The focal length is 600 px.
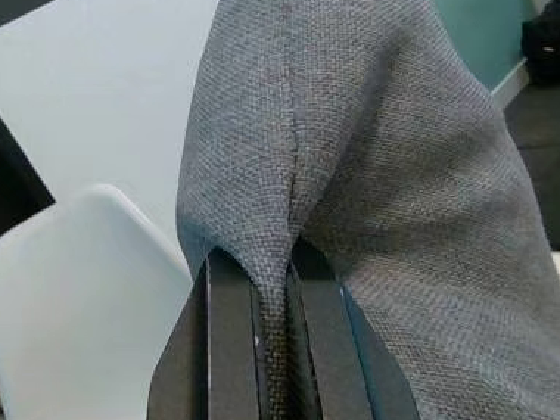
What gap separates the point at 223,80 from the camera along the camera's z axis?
0.364 ft

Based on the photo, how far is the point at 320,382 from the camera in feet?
0.242

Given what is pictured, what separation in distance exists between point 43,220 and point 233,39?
0.816 metres

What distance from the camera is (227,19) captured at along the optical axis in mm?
120

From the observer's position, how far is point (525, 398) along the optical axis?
4.31 inches

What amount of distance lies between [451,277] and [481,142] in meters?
0.033

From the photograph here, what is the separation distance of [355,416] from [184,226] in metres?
0.046

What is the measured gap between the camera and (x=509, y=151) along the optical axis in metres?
0.144

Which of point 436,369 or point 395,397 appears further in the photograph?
point 436,369

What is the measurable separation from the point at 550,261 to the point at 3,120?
1210 mm

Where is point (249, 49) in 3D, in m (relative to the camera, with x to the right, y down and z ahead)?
(-0.006, -0.030, 0.111)

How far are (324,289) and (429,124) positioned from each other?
0.183ft

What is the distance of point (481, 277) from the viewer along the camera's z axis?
124mm

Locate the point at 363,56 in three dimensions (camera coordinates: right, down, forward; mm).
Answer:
(16, -29, 115)

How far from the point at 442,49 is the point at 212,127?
0.195 feet

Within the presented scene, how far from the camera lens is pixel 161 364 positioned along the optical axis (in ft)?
0.250

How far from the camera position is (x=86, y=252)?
882 millimetres

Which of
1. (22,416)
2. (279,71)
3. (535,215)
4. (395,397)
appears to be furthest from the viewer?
(22,416)

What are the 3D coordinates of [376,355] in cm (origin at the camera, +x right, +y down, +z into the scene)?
(1.2, 1.8, 7.9)

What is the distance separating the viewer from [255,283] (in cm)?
8.7

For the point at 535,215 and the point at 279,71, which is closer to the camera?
the point at 279,71

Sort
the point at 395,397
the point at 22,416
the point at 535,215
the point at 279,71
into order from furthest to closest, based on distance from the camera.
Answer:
the point at 22,416
the point at 535,215
the point at 279,71
the point at 395,397

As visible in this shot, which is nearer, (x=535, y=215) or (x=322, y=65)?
(x=322, y=65)
